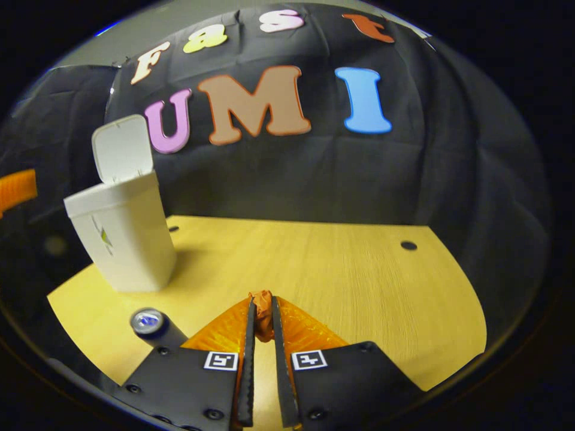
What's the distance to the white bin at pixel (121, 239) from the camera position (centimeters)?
26.4

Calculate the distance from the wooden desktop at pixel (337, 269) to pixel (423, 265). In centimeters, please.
24.2

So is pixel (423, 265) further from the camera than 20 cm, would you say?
Yes

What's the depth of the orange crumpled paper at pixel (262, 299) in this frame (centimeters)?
13.5

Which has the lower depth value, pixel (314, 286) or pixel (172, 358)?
pixel (172, 358)

